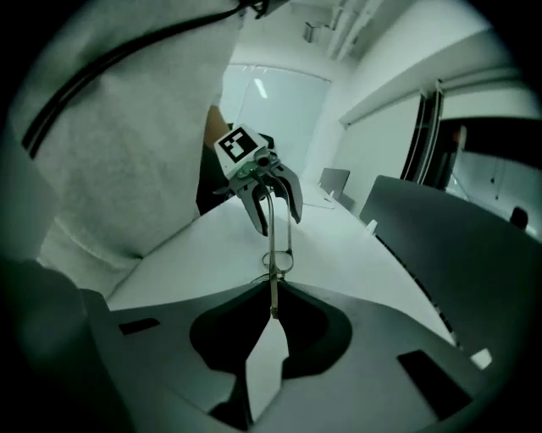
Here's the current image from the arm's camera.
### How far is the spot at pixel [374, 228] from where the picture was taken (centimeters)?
~46.4 cm

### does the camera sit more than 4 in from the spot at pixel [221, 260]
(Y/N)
Y

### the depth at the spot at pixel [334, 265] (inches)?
~10.0 in

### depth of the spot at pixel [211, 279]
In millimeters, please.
~163 mm

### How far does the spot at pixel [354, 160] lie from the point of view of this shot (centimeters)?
~117.1 cm

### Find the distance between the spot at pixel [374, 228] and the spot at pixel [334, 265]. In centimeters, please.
~37.2 cm

